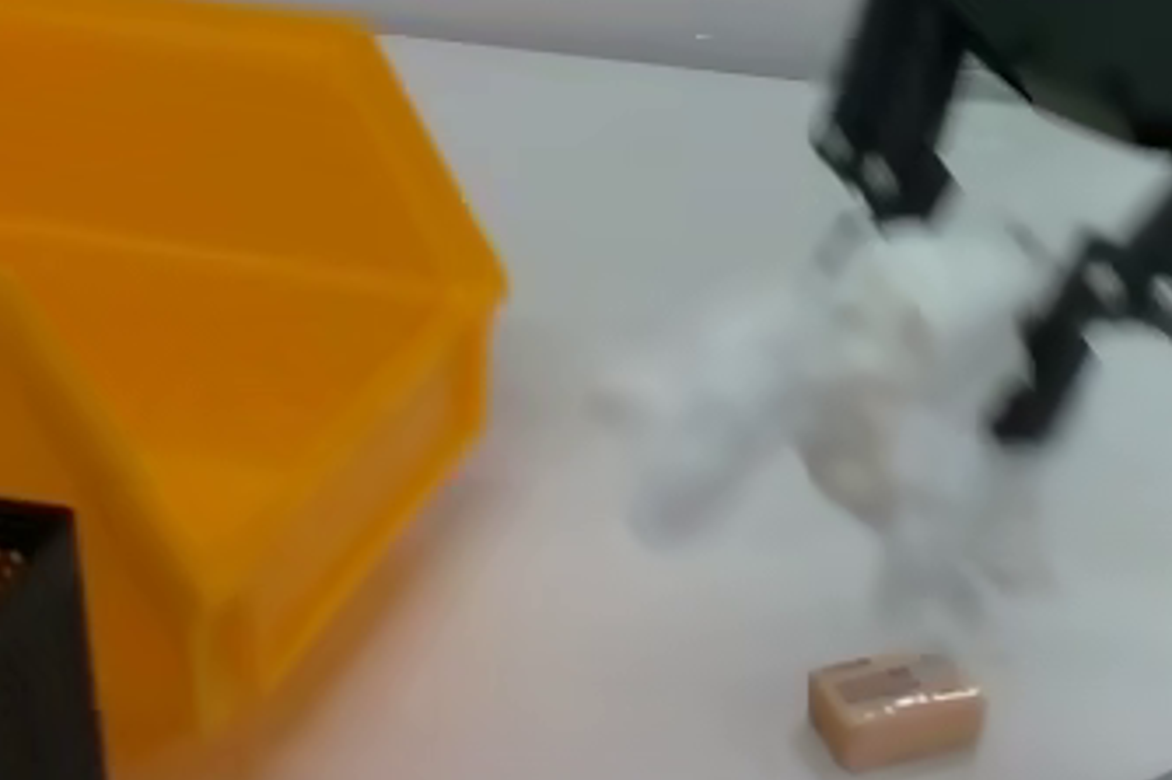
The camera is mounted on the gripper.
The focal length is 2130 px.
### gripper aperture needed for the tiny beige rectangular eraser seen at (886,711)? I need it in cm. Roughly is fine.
2

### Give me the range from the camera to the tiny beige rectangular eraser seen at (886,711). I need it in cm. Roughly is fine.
44

